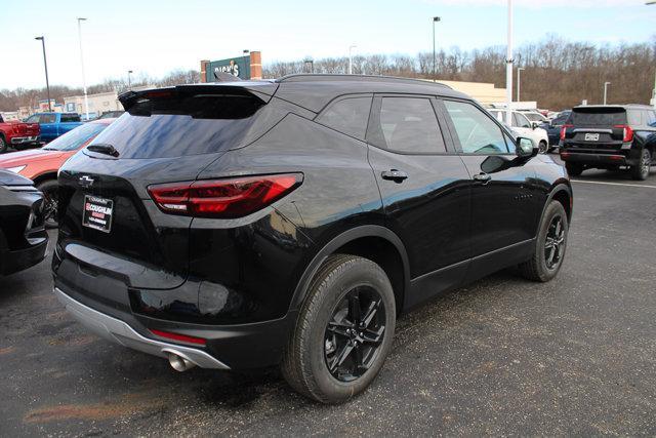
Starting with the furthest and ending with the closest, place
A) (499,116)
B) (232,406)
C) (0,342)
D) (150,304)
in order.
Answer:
(499,116), (0,342), (232,406), (150,304)

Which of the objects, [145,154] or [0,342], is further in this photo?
[0,342]

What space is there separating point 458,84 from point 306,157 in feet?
200

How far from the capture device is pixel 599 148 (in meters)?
12.2

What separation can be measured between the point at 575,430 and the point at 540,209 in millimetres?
2313

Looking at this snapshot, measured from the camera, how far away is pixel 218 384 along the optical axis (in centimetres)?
305

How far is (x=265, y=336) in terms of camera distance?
2.42m

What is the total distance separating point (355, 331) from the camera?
286 centimetres

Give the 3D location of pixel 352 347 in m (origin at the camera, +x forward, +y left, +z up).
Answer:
(2.86, -0.14, -0.72)

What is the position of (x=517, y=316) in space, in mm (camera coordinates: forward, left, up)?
(4035, -1496, -770)

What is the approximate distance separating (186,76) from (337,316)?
59187mm

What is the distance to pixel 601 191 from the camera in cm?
1087

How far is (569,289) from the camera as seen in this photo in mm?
4660

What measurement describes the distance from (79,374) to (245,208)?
1.78m

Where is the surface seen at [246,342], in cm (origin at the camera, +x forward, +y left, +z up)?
(238, 38, -58)

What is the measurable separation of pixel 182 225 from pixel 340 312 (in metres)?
1.00

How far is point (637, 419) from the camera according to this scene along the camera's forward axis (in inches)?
105

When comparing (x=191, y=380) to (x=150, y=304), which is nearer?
(x=150, y=304)

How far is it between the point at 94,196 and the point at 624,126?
12.4 metres

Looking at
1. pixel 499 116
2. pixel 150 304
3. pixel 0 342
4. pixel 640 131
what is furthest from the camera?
pixel 499 116

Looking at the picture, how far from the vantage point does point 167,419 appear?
8.80ft

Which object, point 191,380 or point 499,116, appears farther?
point 499,116

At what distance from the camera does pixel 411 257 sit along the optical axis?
314cm
